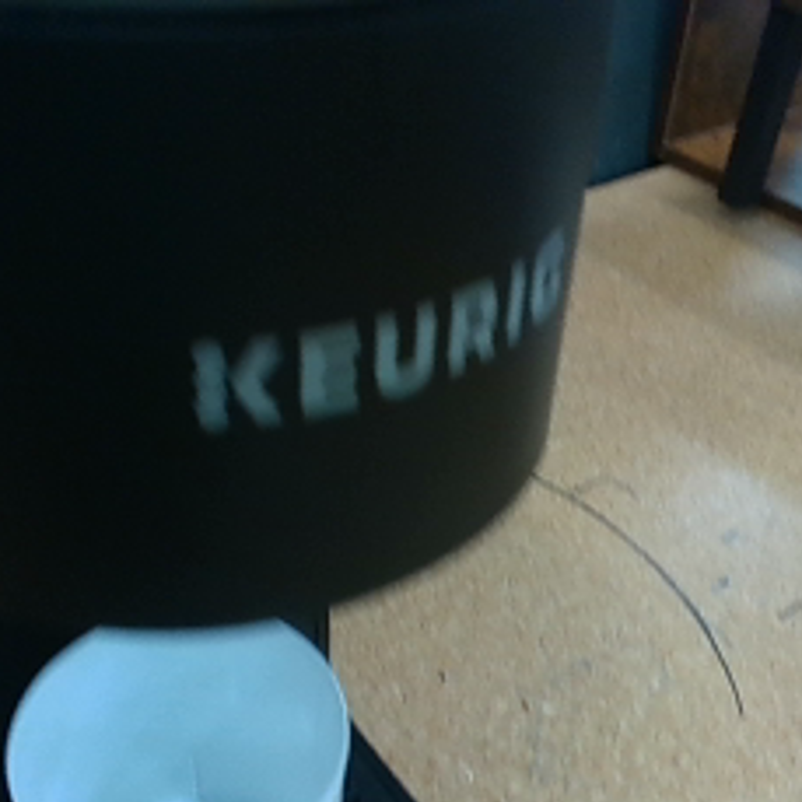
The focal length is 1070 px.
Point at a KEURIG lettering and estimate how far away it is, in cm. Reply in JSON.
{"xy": [383, 351], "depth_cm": 12.4}
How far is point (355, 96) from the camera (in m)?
0.105
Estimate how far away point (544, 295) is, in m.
0.142
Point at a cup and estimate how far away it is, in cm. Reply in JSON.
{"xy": [176, 737], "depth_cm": 28.6}
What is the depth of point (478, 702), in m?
0.384
